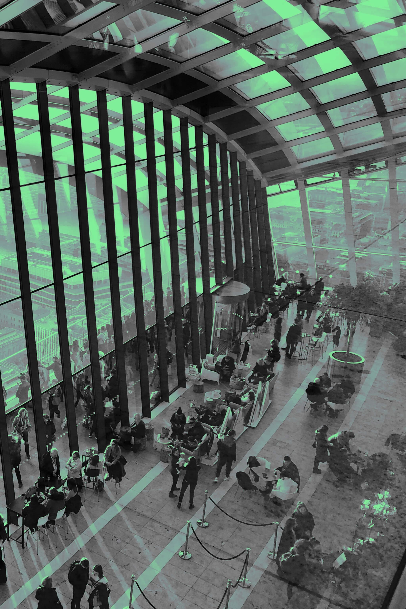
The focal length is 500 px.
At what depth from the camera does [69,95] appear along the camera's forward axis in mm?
10109

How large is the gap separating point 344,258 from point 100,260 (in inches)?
232

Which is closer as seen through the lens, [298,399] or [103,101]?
[298,399]

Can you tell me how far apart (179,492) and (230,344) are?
2.22 metres

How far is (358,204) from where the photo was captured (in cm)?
724

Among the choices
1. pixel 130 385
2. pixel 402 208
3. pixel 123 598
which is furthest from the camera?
pixel 130 385

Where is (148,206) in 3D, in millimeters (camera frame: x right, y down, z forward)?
(-1017, -1830, 9297)

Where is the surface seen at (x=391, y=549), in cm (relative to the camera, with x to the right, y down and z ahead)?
(246, 319, 651)

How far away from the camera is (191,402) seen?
24.8 ft

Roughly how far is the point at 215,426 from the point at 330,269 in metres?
2.85

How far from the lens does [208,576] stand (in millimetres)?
6059

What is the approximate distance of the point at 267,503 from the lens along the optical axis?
651 centimetres

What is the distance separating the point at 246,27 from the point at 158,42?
1417 mm

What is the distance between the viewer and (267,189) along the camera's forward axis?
294 inches

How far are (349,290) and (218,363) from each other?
7.31 feet

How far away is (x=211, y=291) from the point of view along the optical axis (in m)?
7.73

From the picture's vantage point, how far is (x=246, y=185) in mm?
7621

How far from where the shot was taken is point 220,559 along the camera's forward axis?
6180mm

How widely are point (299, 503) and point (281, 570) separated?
2.71ft

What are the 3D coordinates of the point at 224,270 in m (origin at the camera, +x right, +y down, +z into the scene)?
(0.33, -0.52, 7.68)

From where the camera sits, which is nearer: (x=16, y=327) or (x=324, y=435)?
(x=324, y=435)

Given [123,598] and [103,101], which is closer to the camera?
[123,598]

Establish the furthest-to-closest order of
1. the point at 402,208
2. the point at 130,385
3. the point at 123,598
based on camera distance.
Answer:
the point at 130,385, the point at 402,208, the point at 123,598
